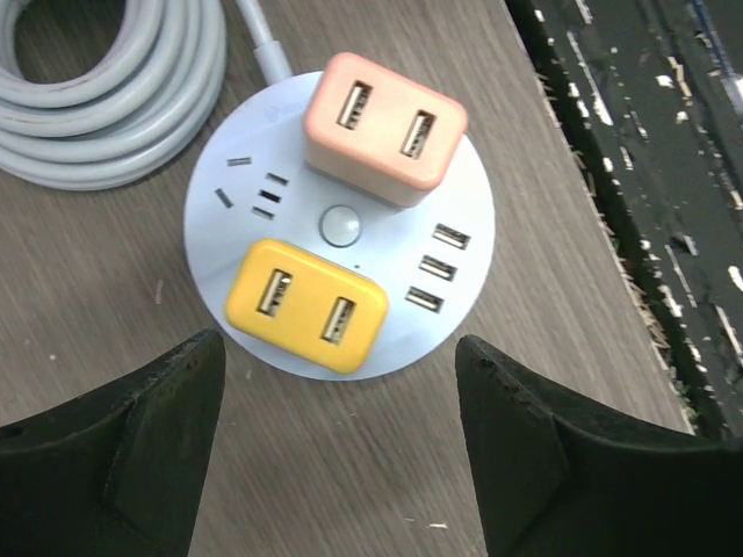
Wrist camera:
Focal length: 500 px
Would 'it's to the right of the yellow plug' be a correct hint for locating the round white socket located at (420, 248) in this photo?
yes
Measuring how far the round white socket is from the yellow plug, with the tape's end hooked on the round white socket, which way does the tape run across the photo: left or right?
left
